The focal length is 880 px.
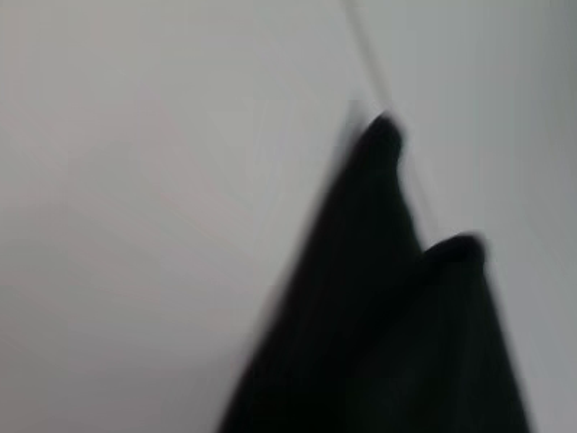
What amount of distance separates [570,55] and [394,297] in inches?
19.18

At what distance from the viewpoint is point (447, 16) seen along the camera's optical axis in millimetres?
414

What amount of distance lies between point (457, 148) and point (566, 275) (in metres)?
0.19

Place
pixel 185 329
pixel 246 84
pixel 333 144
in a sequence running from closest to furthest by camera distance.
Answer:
1. pixel 185 329
2. pixel 246 84
3. pixel 333 144

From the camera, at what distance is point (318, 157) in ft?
0.87

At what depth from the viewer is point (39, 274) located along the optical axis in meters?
0.15

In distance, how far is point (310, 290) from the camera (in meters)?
0.24

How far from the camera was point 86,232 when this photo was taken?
163 millimetres

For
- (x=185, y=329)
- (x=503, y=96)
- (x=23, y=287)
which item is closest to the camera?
(x=23, y=287)

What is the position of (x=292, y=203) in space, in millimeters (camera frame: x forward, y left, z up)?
(244, -1, 4)

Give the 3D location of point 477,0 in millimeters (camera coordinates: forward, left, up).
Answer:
(470, -97, 111)

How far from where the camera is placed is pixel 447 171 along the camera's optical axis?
1.228 ft

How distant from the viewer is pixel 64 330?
0.15 meters

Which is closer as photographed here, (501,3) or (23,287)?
(23,287)

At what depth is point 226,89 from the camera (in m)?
0.22

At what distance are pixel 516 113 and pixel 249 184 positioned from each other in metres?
0.32

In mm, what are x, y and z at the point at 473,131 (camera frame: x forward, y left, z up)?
(421, -86, 40)

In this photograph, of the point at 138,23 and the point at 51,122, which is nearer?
the point at 51,122

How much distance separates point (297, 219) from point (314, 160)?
1.00 inches

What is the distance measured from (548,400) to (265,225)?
283 millimetres

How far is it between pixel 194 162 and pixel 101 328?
53mm

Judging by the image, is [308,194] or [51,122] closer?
[51,122]

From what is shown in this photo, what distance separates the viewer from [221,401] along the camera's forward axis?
0.637 ft
